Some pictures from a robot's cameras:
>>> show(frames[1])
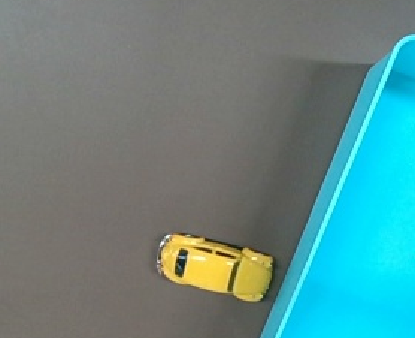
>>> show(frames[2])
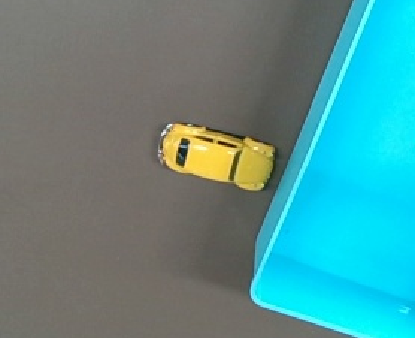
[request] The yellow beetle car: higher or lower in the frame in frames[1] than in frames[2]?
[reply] lower
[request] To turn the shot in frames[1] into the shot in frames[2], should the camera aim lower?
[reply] yes
